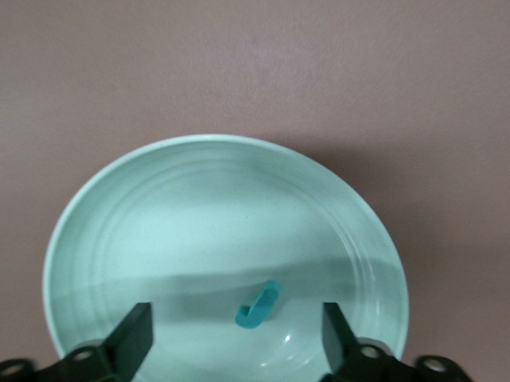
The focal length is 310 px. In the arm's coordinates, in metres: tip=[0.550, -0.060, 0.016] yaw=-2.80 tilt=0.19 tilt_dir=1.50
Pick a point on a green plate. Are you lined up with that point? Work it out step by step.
Green plate: at (159, 206)
Where the gripper would land: (242, 289)
Gap right in the image ≈ -0.045 m
Gap up in the image ≈ 0.052 m
Image right, in the arm's axes = (cos(yaw), sin(yaw)) = (cos(-2.80), sin(-2.80)) = (-0.942, -0.335)
Image up, in the arm's axes = (-sin(yaw), cos(yaw)) = (0.335, -0.942)
Move = gap right × image right + gap up × image up = -0.045 × (-0.942, -0.335) + 0.052 × (0.335, -0.942) = (0.060, -0.034) m
New position = tip + move = (0.550, -0.060) + (0.060, -0.034) = (0.610, -0.094) m
Length of the move = √(0.060² + (-0.034)²) = 0.069 m
Lined up (within 0.02 m)? 0.069 ≥ 0.02, so no
